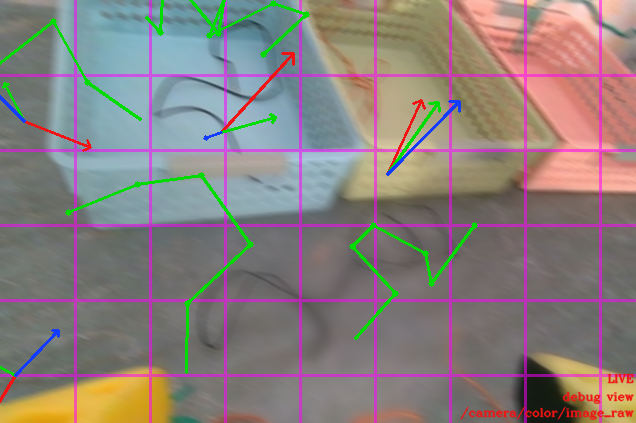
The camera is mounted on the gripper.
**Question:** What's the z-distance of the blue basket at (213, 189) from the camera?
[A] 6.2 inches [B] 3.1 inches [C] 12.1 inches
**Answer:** [C]

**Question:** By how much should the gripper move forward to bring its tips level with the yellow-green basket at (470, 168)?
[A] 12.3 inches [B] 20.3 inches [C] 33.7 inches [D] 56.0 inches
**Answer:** [A]

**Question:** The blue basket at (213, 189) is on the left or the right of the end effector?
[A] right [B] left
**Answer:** [B]

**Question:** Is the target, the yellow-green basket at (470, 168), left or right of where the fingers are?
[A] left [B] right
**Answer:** [B]

